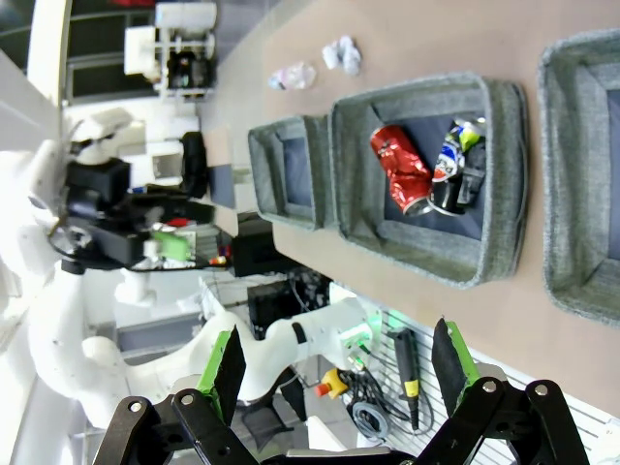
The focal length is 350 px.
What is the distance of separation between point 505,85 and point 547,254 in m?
0.17

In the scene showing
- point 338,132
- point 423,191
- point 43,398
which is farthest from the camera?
point 43,398

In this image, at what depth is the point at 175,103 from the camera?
5618 millimetres

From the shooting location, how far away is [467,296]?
1.438 ft

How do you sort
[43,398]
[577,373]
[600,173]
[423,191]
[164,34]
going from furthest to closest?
[164,34]
[43,398]
[423,191]
[577,373]
[600,173]

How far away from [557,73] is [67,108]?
6.47 meters

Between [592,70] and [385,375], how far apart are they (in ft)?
2.63

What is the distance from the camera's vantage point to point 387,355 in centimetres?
82.9

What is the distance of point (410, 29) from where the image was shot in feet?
1.42

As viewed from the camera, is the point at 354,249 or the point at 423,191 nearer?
the point at 423,191

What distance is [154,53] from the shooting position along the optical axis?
4446mm

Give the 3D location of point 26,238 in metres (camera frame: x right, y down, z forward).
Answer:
(-0.336, -0.004, 0.329)

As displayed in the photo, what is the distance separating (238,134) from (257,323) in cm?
225.8

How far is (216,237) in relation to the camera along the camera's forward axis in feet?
7.12

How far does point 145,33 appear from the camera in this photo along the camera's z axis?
167.59 inches

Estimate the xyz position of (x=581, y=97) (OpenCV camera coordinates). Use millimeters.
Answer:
(255, -134, 239)

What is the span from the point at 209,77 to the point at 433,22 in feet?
17.02

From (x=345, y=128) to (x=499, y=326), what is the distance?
36.3 cm

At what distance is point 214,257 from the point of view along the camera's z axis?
2076 millimetres

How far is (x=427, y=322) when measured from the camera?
0.52 metres

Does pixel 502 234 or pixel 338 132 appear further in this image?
pixel 338 132

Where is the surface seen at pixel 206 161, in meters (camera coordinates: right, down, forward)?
(-0.646, -0.512, 2.167)

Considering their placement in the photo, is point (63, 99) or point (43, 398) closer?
point (43, 398)
